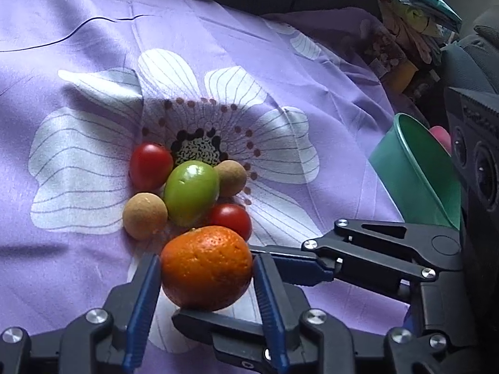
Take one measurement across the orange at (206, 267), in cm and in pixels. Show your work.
Physical span ~ 3.5 cm
Edges: (206, 226), (206, 310)
Span in pixels = 310 - 226 = 84 px
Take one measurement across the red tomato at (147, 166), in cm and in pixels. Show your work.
Physical span ~ 2.7 cm
Edges: (129, 166), (173, 166)
Span in pixels = 173 - 129 = 44 px
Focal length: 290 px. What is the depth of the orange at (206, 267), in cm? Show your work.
Distance = focal length * physical span / span in pixels = 290 * 3.5 / 84 = 12.1 cm
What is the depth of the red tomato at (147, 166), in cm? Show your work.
Distance = focal length * physical span / span in pixels = 290 * 2.7 / 44 = 17.8 cm
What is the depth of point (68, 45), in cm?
22.4
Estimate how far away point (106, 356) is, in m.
0.065
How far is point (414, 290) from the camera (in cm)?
10.3
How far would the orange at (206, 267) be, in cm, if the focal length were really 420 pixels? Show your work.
Distance = focal length * physical span / span in pixels = 420 * 3.5 / 84 = 17.5 cm
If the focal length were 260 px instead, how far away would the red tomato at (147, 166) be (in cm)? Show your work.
Distance = focal length * physical span / span in pixels = 260 * 2.7 / 44 = 16.0 cm
